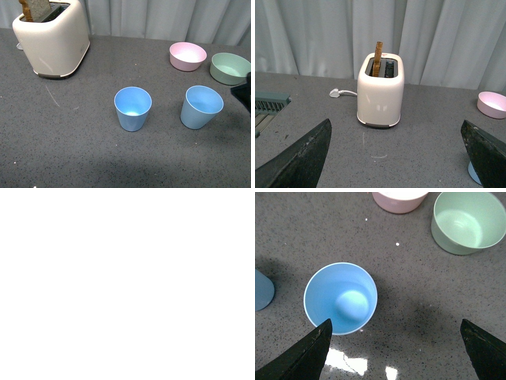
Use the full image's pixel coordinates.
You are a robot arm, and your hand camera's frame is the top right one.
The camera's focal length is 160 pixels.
Measured from the fingertips, the cream toaster seen at (x=380, y=98) is 313 mm away.
